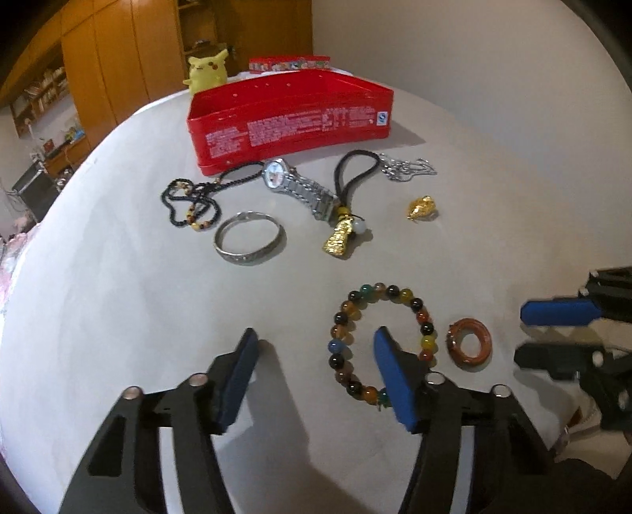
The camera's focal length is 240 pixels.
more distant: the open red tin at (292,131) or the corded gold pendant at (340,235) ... the open red tin
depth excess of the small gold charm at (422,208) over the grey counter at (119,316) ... 5.1 centimetres
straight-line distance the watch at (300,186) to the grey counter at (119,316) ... 17.5 centimetres
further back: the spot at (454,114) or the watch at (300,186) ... the spot at (454,114)
